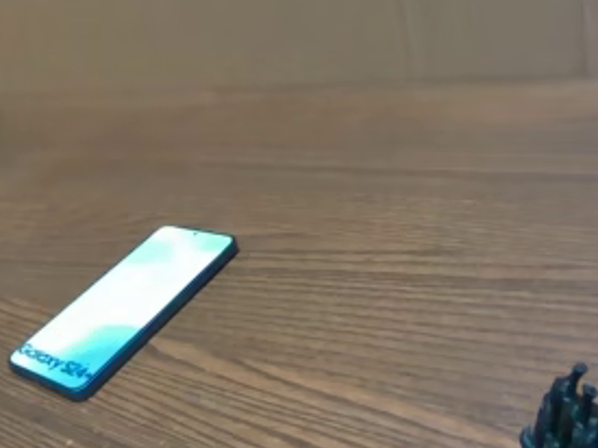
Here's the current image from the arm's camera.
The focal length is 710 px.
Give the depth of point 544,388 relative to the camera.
That's 34.2 cm.

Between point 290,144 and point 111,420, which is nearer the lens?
That would be point 111,420.

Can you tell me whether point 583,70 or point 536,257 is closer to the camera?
Closer: point 536,257

